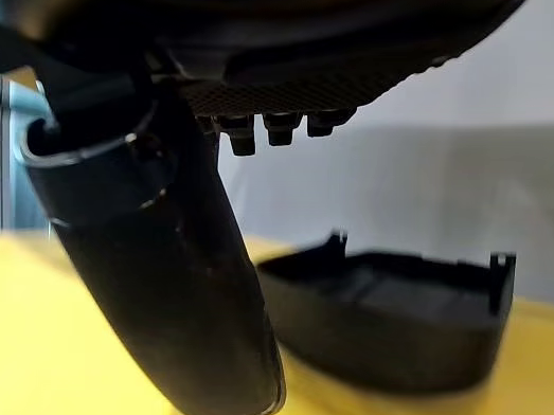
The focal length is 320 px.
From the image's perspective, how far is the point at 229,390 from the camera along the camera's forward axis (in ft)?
0.246

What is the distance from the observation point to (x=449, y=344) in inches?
5.05

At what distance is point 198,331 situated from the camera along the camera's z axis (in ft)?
0.215

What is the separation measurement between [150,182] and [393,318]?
117mm

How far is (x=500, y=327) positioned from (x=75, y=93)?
17.8 cm

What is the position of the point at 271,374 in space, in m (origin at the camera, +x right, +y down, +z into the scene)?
(-0.001, 0.042, 0.079)

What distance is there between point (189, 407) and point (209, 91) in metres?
0.076

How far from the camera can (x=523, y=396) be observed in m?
0.154

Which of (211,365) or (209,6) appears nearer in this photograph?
(209,6)

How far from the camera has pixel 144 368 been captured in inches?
2.85

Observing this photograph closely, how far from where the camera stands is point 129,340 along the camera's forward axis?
67 millimetres

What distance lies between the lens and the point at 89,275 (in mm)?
60

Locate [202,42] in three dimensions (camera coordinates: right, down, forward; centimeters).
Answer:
(-1.2, -2.7, 5.4)

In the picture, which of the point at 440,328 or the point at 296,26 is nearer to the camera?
the point at 296,26

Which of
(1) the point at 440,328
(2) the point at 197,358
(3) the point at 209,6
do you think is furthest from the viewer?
(1) the point at 440,328

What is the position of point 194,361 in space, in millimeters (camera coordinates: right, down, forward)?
(-19, 35, 69)

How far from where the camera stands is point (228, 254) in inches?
2.50

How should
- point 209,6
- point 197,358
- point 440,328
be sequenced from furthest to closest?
point 440,328 → point 197,358 → point 209,6

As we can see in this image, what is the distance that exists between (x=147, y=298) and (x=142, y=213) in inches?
0.74

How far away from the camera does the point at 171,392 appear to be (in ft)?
0.245

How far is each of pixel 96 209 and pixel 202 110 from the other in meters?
0.034

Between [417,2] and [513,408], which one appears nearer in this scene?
[417,2]

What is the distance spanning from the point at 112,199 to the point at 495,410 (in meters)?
0.178
